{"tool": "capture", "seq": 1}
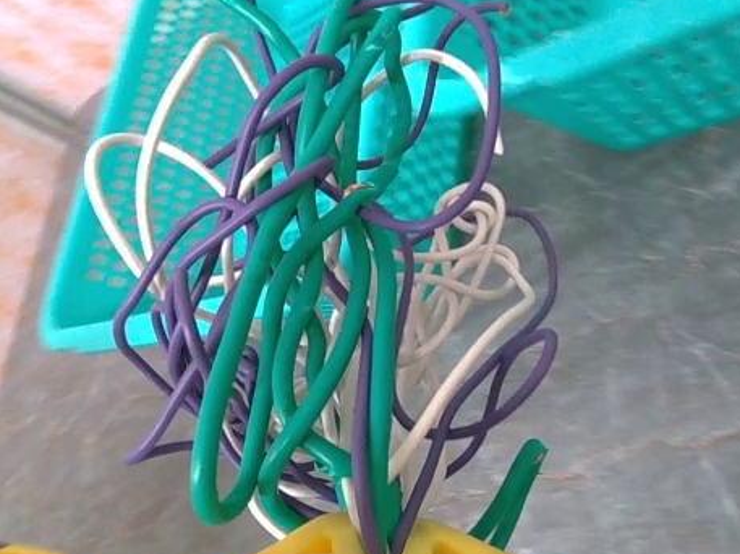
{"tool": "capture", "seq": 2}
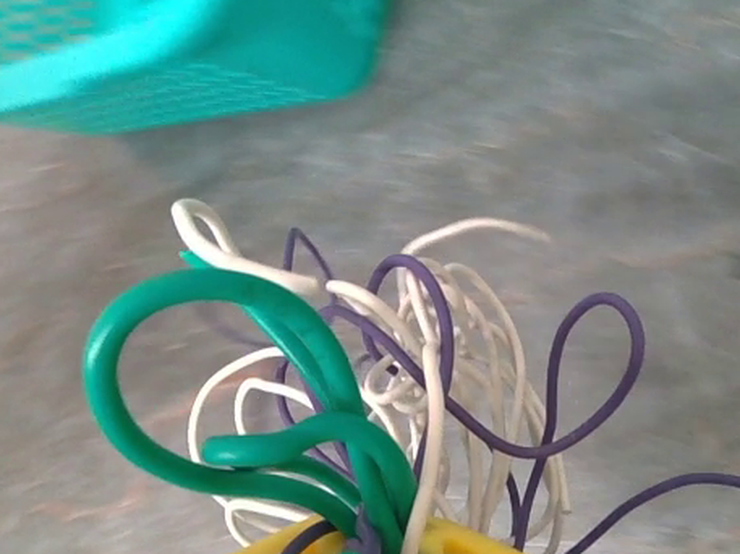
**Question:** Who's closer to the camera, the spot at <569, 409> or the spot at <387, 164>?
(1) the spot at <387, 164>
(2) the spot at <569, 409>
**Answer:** 2

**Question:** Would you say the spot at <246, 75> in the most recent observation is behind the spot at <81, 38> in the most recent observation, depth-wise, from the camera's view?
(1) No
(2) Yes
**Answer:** 1

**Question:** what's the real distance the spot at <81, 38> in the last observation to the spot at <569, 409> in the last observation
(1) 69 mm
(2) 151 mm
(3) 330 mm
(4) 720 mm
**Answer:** 3

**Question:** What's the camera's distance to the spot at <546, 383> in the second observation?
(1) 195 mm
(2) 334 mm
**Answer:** 1

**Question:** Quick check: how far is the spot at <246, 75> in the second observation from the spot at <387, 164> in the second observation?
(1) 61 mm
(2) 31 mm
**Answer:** 1

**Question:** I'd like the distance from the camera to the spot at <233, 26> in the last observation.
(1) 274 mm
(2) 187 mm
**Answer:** 2

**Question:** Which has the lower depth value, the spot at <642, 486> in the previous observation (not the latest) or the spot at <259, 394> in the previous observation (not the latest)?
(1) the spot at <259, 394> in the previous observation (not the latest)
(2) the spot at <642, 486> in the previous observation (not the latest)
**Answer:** 1

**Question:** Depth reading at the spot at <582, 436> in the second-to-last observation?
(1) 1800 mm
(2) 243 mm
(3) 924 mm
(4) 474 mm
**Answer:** 2

